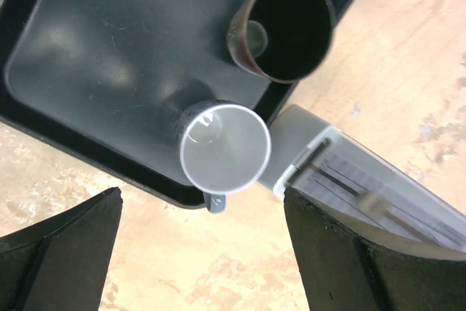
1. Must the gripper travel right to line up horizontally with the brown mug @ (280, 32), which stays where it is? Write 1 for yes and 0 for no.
1
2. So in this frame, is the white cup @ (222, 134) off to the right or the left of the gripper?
right
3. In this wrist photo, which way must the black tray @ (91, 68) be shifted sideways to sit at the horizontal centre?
right
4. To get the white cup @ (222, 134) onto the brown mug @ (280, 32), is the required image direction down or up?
up
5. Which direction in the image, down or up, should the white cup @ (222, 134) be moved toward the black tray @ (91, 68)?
up
